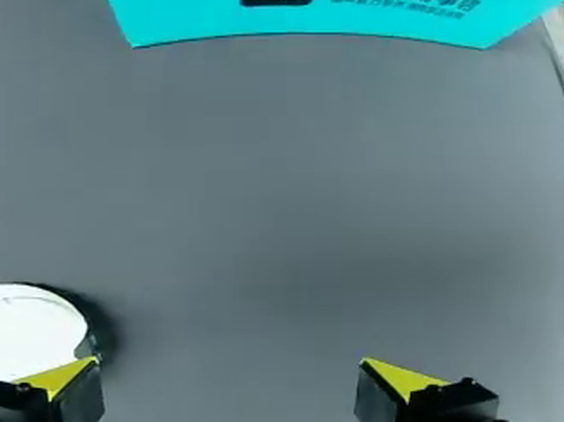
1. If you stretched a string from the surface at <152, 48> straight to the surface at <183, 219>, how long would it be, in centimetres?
Roughly 15.4 cm.
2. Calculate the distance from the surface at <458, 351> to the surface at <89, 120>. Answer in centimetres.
Roughly 42.2 cm.
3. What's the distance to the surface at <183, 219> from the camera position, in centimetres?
Roughly 27.7 cm.
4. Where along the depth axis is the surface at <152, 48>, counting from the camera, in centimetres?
Roughly 27.8 cm.
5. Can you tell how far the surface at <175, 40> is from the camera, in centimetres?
Roughly 27.8 cm.
